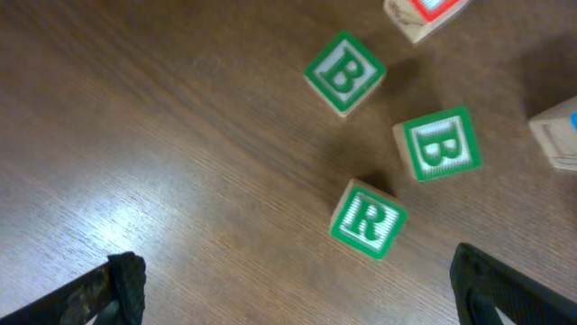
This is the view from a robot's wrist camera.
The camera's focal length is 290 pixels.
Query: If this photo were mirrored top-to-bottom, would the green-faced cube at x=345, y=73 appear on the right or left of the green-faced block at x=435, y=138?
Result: Left
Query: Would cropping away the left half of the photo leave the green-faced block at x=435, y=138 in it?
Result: Yes
